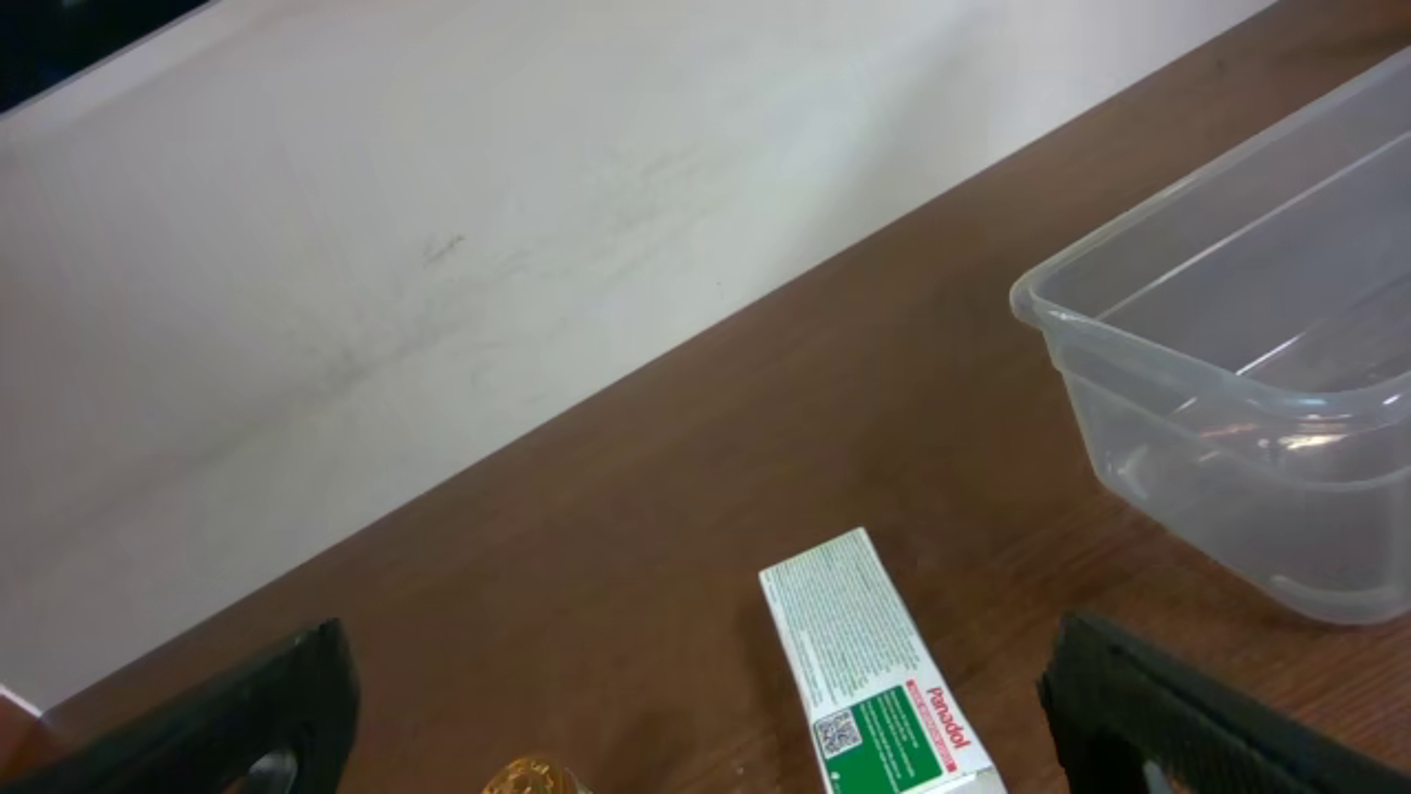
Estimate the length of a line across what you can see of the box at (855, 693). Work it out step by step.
Physical size ≈ 4.8 cm
Edges: (807, 715), (932, 659)
Size in the image = √((932 - 807)² + (715 - 659)²) = 137 px
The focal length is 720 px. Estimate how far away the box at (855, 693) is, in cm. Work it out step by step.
Distance = focal length × physical size / size in the image = 720 × 4.8 / 137 = 25.2 cm
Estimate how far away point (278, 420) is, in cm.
58.5
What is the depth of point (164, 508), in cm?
59.1
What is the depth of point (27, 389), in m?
0.533
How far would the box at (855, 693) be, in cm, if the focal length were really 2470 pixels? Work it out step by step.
Distance = focal length × physical size / size in the image = 2470 × 4.8 / 137 = 86.5 cm
